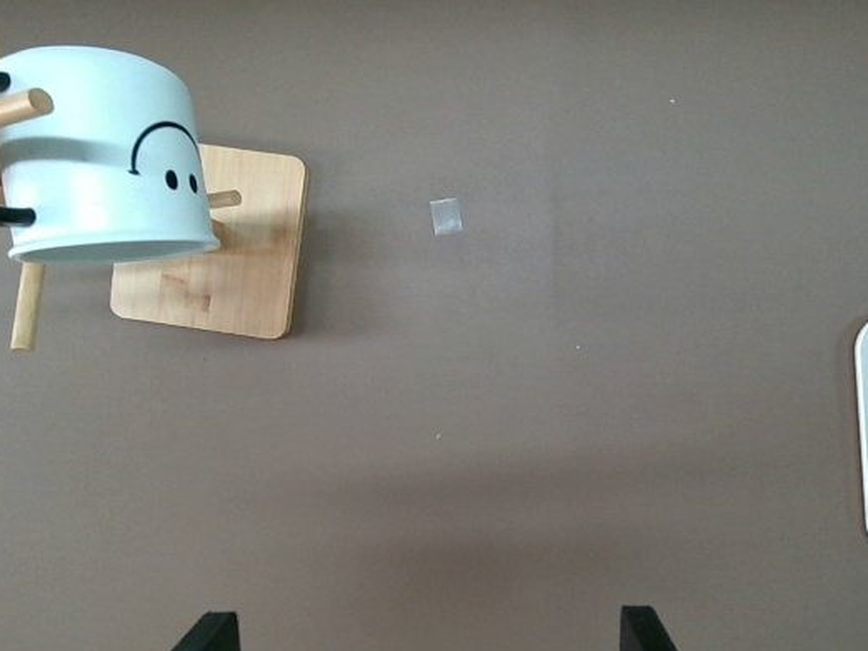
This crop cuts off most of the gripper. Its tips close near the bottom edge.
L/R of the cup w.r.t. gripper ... left
